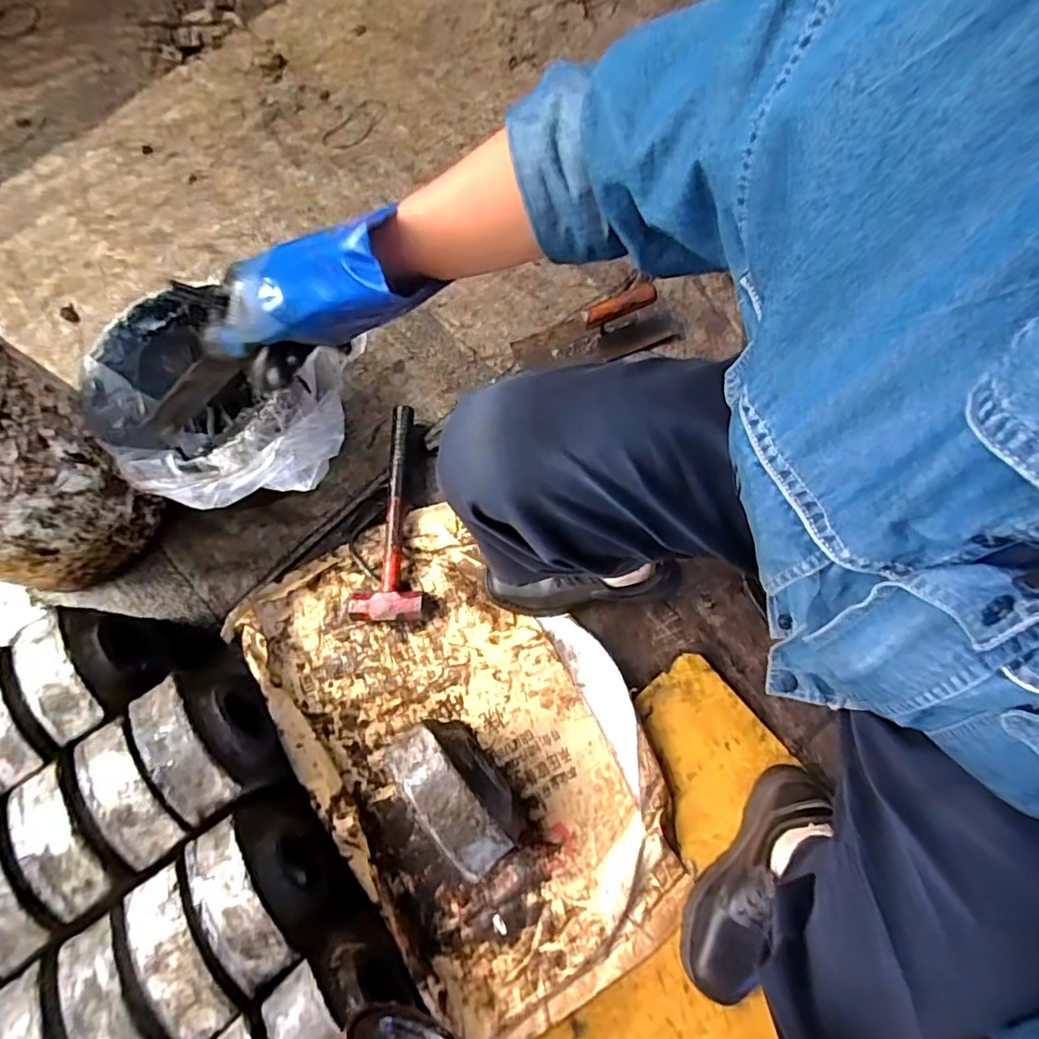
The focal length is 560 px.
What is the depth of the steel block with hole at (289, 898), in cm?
62.4
